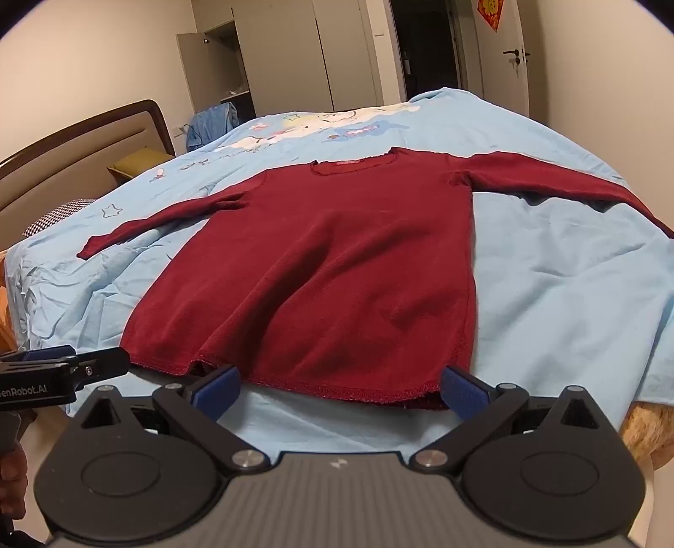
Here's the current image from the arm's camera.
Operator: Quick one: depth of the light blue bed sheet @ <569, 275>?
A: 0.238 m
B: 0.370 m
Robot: A
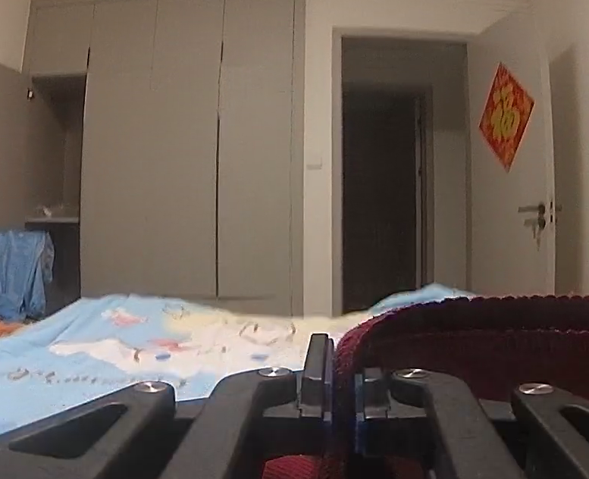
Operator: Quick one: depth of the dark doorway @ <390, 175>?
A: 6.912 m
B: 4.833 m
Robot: B
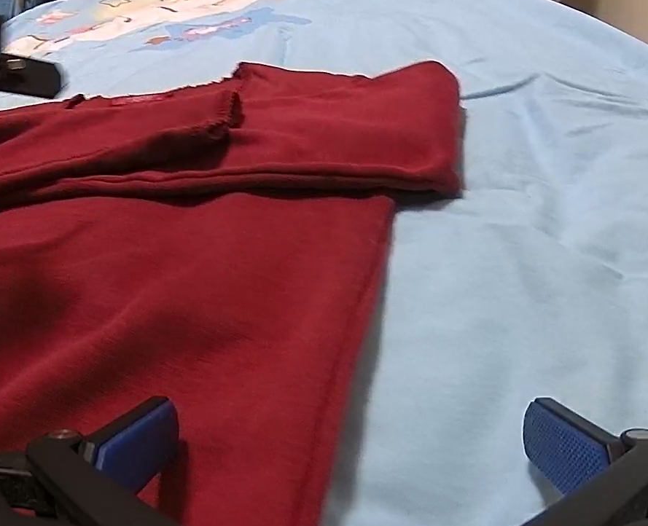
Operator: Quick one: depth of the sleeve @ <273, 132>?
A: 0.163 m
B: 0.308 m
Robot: B
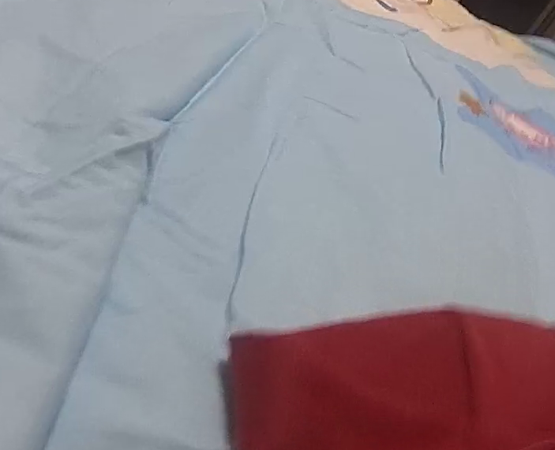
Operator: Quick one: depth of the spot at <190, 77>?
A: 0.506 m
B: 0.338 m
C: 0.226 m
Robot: B
